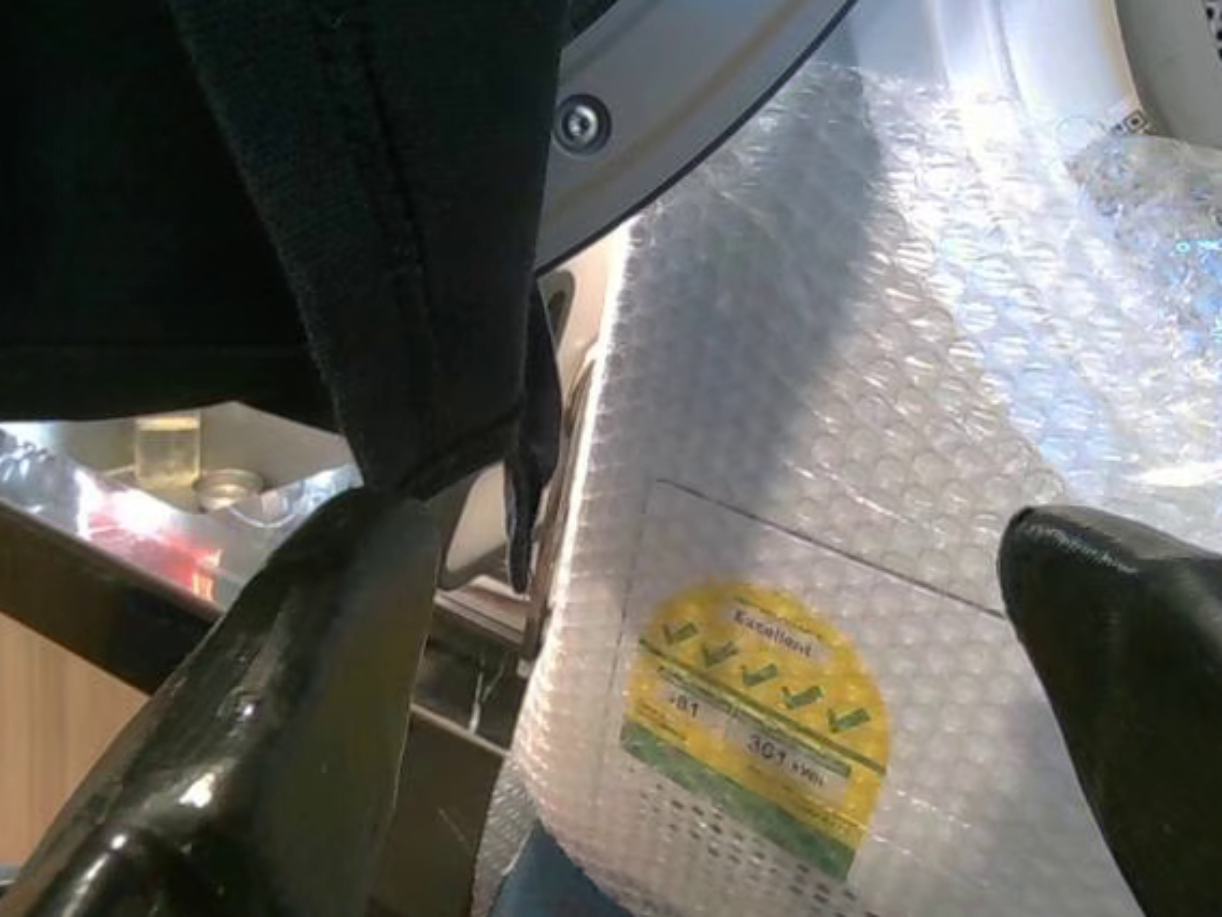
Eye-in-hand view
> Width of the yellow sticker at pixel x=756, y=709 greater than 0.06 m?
yep
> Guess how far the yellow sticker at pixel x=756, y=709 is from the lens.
approximately 25.6 cm
